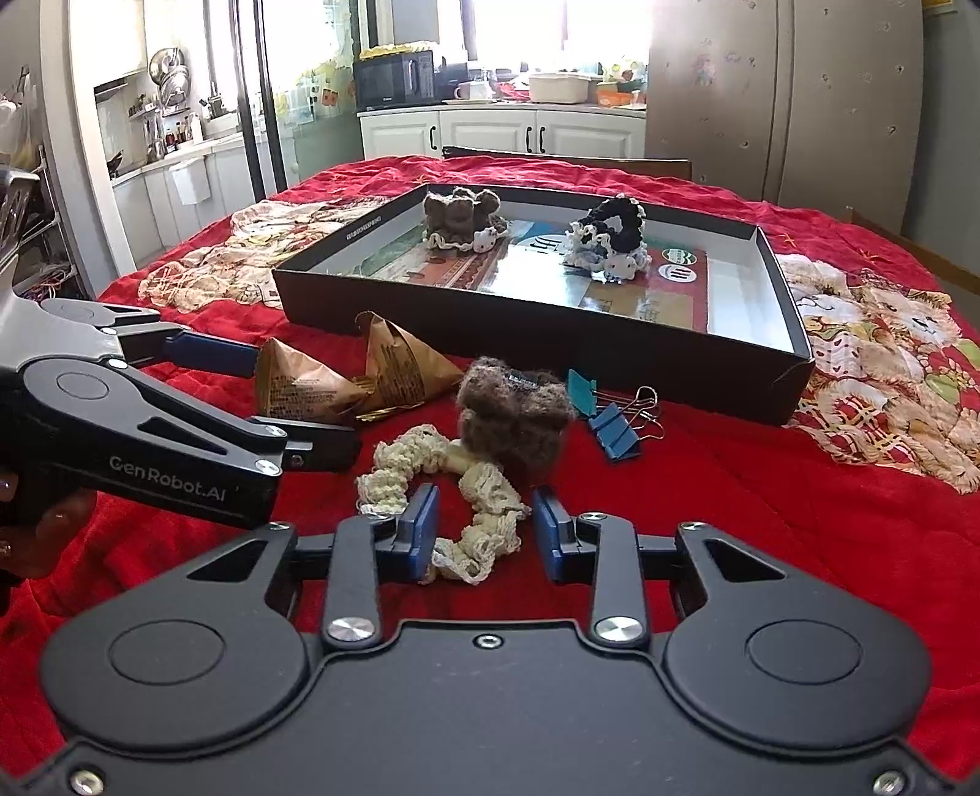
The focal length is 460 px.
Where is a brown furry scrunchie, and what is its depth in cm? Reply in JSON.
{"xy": [512, 413], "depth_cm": 16.3}
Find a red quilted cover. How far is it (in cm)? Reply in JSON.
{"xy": [753, 479], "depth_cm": 17.2}
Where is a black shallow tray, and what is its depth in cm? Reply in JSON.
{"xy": [705, 371], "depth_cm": 19.7}
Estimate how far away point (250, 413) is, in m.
0.22
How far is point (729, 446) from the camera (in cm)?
18.8
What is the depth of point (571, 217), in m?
0.39
